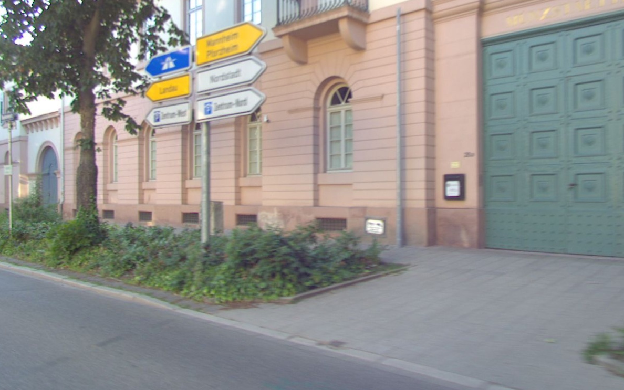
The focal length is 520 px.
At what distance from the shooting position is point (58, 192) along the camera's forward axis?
90.1 ft

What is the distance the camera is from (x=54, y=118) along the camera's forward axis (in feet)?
89.0

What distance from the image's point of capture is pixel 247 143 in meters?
17.3

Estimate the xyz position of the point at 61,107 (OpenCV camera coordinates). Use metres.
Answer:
(-12.36, -4.23, 25.98)

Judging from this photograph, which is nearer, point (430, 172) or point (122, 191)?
point (430, 172)

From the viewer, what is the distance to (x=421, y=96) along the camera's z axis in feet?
38.4

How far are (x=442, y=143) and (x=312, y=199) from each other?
3.83 metres

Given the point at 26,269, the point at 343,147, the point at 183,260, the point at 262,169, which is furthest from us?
the point at 262,169

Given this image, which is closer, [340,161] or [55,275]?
[55,275]

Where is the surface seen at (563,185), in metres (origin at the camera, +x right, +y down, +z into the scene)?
(5.01, -0.19, 10.36)

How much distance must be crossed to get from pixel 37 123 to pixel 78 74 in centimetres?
1987

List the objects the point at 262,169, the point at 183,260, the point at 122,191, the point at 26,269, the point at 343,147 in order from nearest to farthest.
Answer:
1. the point at 183,260
2. the point at 26,269
3. the point at 343,147
4. the point at 262,169
5. the point at 122,191

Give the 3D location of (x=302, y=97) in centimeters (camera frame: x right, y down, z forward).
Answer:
(-26, -257, 1420)

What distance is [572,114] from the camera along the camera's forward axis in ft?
33.7

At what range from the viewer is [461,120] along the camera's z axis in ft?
37.8

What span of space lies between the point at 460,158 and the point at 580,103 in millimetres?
2582

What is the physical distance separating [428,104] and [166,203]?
1156 centimetres

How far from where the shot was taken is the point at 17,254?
512 inches

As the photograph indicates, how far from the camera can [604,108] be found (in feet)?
32.4

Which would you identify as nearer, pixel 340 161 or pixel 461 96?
pixel 461 96

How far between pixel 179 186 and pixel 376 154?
9238 mm

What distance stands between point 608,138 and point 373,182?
5024 mm

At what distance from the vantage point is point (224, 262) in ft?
29.5
